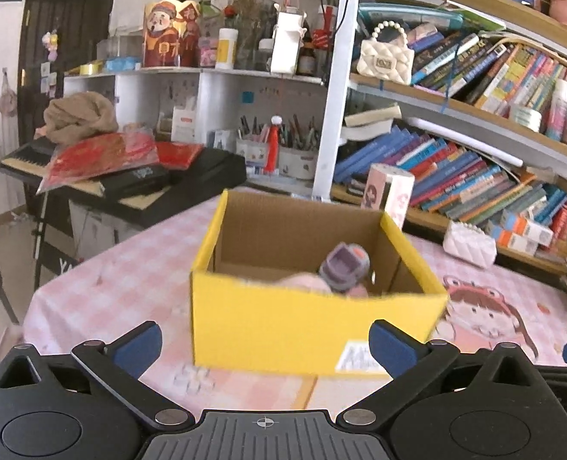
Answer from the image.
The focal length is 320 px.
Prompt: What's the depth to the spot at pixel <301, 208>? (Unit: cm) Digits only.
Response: 45.0

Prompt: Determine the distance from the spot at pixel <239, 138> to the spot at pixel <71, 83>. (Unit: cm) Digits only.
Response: 83.9

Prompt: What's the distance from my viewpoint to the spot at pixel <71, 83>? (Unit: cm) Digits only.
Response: 105.1

